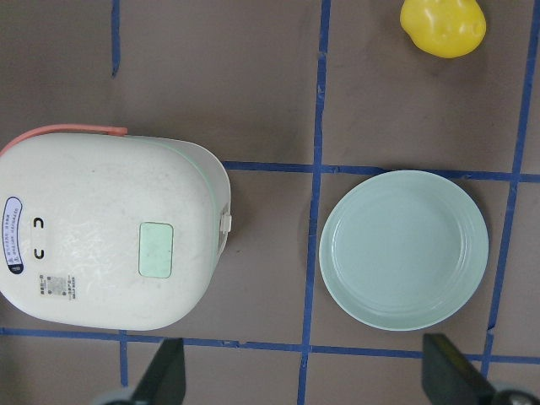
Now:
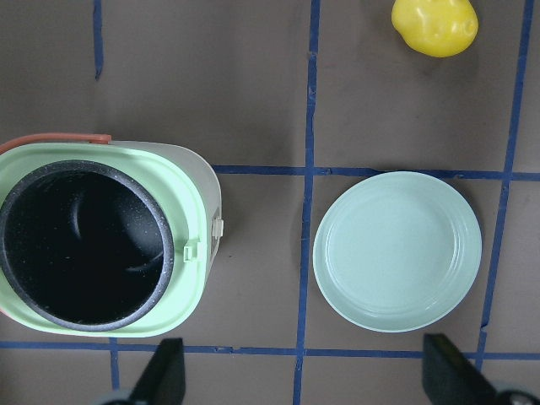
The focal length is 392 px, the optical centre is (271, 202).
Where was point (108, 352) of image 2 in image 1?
[117, 342]
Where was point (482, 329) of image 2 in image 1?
[488, 331]
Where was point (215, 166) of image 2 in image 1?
[225, 162]
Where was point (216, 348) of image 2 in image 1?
[223, 341]
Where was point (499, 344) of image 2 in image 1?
[506, 347]
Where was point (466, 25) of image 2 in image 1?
[473, 26]
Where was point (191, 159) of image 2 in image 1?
[202, 154]
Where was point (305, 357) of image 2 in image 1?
[310, 353]
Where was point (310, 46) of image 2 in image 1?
[320, 47]
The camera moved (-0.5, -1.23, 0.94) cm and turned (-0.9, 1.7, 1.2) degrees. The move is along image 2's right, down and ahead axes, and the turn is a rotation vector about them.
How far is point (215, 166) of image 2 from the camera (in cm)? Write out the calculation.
In image 1: (225, 162)
Lens distortion: small
Corrected for the turn = (225, 162) rotated by (0.9, -1.7, -1.2) degrees = (212, 157)
Disparity in y = 157 - 166 = -9 px, too small to triangulate
Depth: about 47.4 cm
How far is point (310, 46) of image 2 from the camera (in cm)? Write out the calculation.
In image 1: (320, 47)
Lens distortion: small
Corrected for the turn = (320, 47) rotated by (0.9, -1.7, -1.2) degrees = (305, 39)
Disparity in y = 39 - 46 = -7 px, too small to triangulate
Depth: about 44.7 cm
